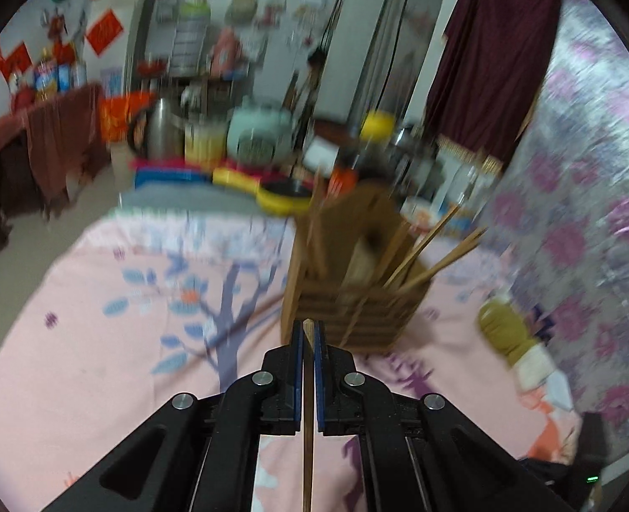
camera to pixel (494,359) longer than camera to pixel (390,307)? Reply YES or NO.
YES

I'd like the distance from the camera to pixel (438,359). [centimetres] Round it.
Close to 32 centimetres.

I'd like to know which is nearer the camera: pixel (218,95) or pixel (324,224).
Looks like pixel (324,224).

